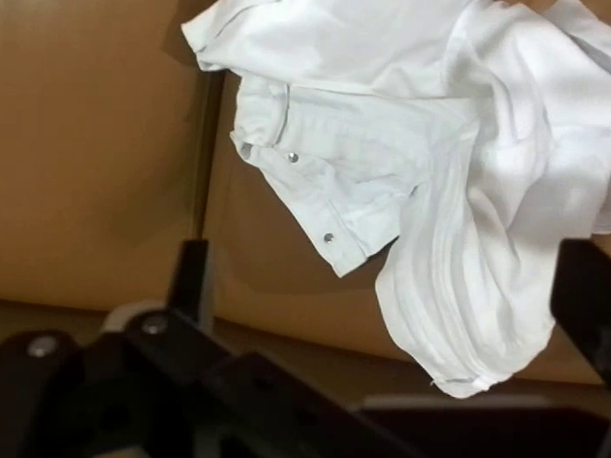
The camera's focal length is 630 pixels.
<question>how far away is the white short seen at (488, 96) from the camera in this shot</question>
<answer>15.0 inches.</answer>
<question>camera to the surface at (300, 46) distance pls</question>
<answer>Around 18.3 inches.</answer>
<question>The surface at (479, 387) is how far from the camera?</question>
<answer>Around 18.6 inches.</answer>
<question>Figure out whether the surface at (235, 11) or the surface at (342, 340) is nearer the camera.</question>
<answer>The surface at (235, 11) is nearer.</answer>
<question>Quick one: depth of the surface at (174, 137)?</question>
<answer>Depth: 23.9 inches.</answer>
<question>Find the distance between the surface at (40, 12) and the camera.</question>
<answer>Its depth is about 20.9 inches.</answer>
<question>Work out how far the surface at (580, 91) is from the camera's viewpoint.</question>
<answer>It's 15.1 inches away.</answer>
